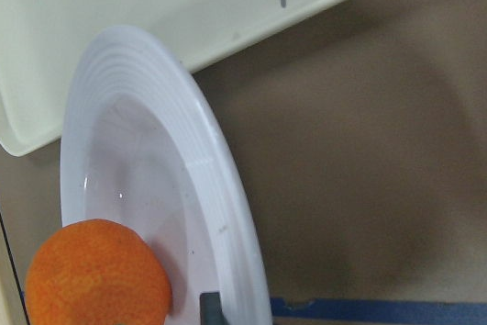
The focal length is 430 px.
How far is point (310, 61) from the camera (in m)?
0.174
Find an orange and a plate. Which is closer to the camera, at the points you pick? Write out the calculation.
Orange: at (97, 285), depth: about 18.5 cm
Plate: at (146, 161), depth: about 21.6 cm
Depths: 18.5 < 21.6
Answer: orange
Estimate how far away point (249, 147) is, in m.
0.199
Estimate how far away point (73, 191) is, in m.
0.256
